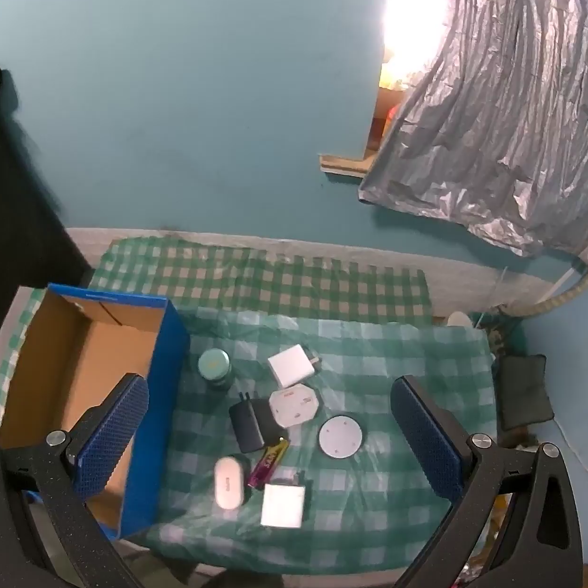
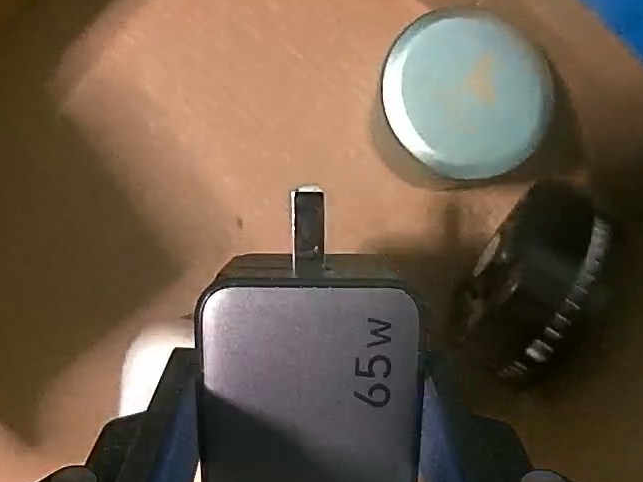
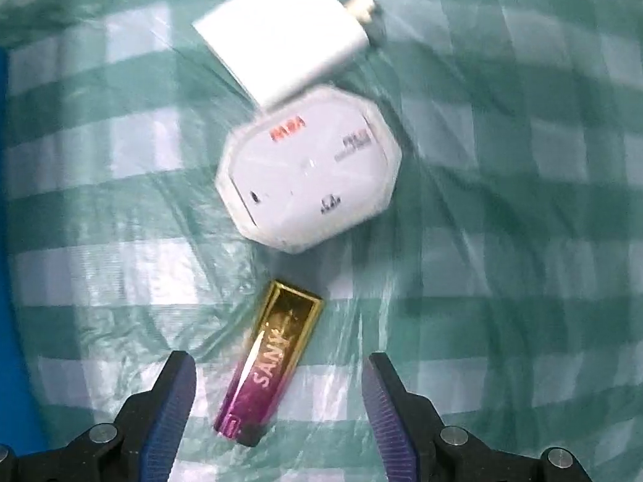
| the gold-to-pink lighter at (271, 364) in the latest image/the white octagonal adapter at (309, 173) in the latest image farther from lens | The gold-to-pink lighter. |
